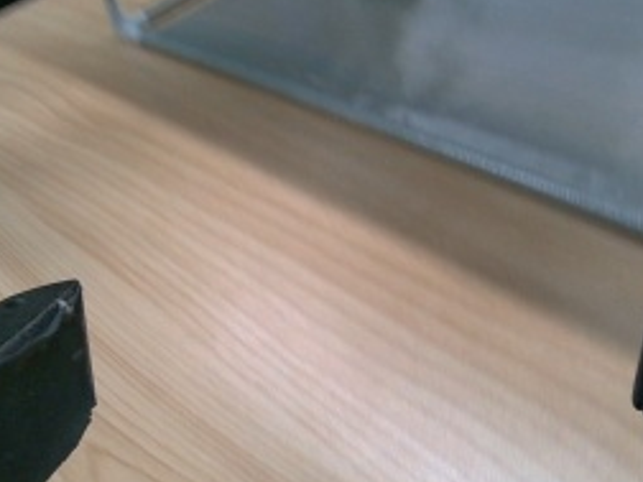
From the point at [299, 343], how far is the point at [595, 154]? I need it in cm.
16.7 cm.
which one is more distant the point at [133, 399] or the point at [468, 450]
The point at [133, 399].
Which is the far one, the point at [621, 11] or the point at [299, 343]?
The point at [621, 11].
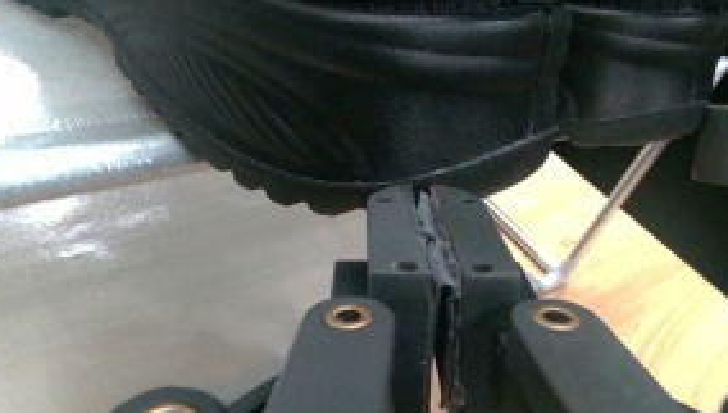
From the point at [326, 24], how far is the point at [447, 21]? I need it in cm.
2.7 cm.
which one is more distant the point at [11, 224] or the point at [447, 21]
The point at [11, 224].
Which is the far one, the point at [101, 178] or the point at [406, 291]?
The point at [101, 178].
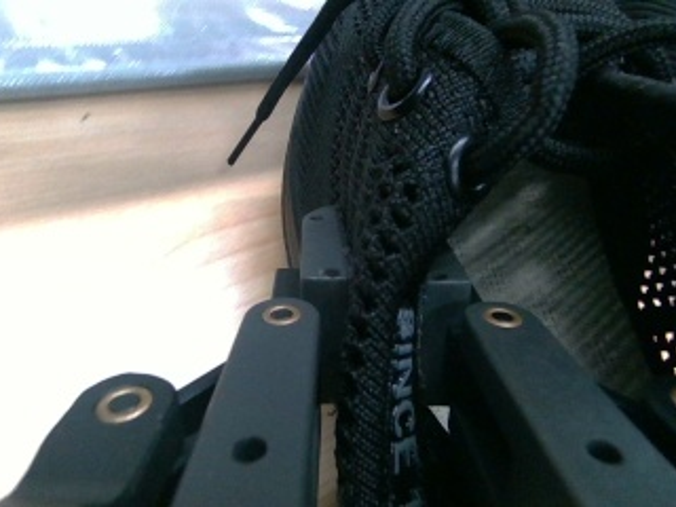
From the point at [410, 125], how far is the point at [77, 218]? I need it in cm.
12.2 cm.
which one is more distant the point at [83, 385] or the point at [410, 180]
The point at [83, 385].
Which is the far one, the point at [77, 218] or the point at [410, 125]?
The point at [77, 218].
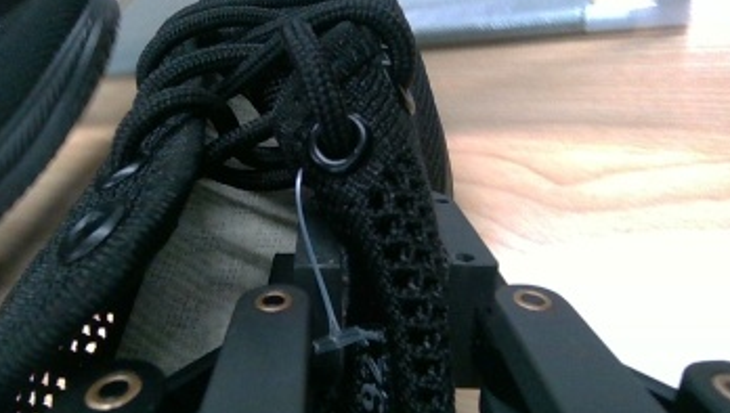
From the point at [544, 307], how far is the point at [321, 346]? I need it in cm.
3.6 cm.
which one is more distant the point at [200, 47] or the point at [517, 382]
The point at [200, 47].
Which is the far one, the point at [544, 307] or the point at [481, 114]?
The point at [481, 114].
